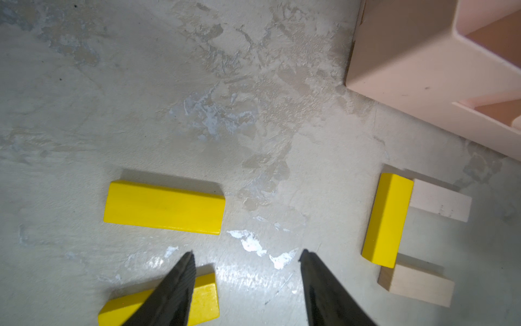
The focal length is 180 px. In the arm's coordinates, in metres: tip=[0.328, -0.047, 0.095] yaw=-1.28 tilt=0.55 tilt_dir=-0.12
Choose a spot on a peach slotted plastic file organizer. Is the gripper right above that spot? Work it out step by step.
Peach slotted plastic file organizer: at (409, 64)
Where the gripper would land: (235, 218)
Offset right in the image ≈ 0.123 m
Offset up in the image ≈ 0.117 m
Image right, in the arm's axes = (cos(yaw), sin(yaw)) = (cos(-1.28), sin(-1.28)) = (0.287, -0.958)
Image up, in the arm's axes = (-sin(yaw), cos(yaw)) = (0.958, 0.287)
Move = offset right · image right + offset up · image up = 0.123 · (0.287, -0.958) + 0.117 · (0.958, 0.287) = (0.147, -0.084) m
New position = tip + move = (0.328, -0.047) + (0.147, -0.084) = (0.475, -0.131) m
Distance to move = √(0.147² + (-0.084)²) = 0.169 m
Lined up (within 0.02 m)? 0.169 ≥ 0.02, so no
